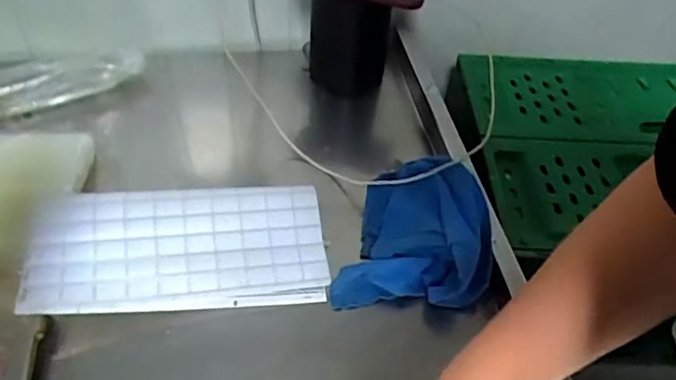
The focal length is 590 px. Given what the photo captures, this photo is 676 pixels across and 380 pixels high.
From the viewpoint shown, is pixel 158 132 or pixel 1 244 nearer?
pixel 1 244

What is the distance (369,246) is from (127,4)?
0.636 m

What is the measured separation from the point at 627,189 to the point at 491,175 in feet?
1.067

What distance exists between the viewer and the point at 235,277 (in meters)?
0.570

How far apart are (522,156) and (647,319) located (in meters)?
0.398

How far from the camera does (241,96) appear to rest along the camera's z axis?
817mm

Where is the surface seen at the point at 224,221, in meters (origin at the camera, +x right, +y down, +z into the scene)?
(-0.114, 0.032, 0.591)

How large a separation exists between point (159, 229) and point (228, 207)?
71 mm

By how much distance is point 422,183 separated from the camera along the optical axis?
61.5 cm

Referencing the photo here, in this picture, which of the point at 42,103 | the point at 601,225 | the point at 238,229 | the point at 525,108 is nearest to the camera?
the point at 601,225

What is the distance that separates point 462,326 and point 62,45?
62.8 cm

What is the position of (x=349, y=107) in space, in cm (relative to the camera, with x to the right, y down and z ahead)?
(1.6, -11.7, 83.1)

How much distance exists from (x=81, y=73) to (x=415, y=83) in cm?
42.3

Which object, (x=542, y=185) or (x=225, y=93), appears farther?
(x=225, y=93)

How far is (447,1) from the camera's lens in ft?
2.440

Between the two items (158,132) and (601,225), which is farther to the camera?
(158,132)

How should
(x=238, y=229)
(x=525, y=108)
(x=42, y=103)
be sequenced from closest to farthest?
(x=238, y=229) → (x=42, y=103) → (x=525, y=108)

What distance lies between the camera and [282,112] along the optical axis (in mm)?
904

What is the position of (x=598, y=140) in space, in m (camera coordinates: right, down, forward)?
(0.347, -0.066, 0.784)

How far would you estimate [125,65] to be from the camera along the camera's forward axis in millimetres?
749

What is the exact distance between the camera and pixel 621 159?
757 millimetres

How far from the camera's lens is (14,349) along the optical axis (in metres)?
0.489

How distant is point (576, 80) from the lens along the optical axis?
89.6 cm
